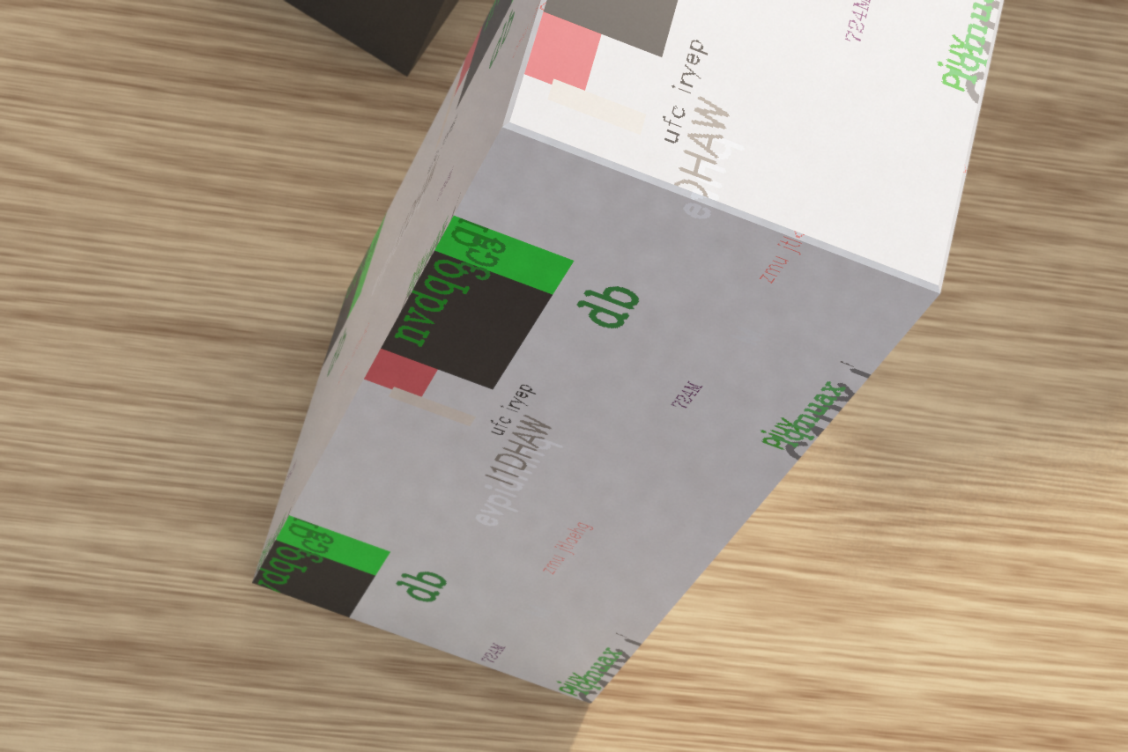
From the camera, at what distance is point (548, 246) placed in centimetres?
53.5

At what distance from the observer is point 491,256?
0.54 meters

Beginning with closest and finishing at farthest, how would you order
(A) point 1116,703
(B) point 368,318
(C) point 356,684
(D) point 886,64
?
(D) point 886,64 < (B) point 368,318 < (C) point 356,684 < (A) point 1116,703

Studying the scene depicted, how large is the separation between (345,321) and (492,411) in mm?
97

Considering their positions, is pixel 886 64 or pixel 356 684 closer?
pixel 886 64

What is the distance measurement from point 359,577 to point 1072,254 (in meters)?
0.20

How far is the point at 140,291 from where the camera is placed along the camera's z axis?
2.268ft

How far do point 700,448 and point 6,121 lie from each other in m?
0.20

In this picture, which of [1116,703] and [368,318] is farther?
[1116,703]

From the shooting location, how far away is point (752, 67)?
0.53m

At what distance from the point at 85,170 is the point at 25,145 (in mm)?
14

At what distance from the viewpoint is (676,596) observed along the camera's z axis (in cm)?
62.9

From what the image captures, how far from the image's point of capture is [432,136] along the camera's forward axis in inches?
24.92

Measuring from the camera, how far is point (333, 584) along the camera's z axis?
0.66m

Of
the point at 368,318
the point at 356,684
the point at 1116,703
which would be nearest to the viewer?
the point at 368,318

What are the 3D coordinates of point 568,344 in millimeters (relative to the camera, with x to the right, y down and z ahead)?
(1, -5, 560)

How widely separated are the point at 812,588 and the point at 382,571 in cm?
10.6

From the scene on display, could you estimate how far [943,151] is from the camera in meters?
0.53

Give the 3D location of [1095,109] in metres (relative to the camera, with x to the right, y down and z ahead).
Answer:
(0.126, -0.063, 0.786)

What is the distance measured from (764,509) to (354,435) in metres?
0.14

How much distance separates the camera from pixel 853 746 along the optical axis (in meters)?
0.69

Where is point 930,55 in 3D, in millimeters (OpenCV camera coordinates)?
(60, -52, 539)

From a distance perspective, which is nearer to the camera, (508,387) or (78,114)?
(508,387)
